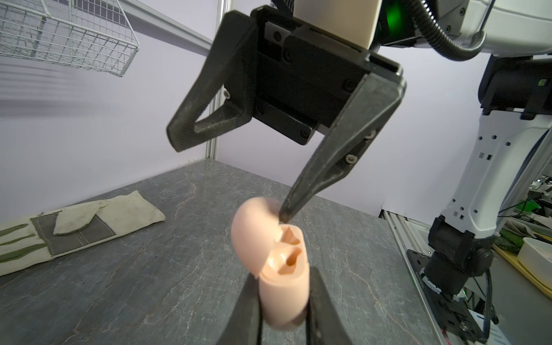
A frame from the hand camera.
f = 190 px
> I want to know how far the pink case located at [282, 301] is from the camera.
6.8 centimeters
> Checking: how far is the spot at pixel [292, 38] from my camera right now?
10.9 centimeters
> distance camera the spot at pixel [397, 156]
66.5 centimeters
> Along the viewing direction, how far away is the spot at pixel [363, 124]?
8.9 centimeters
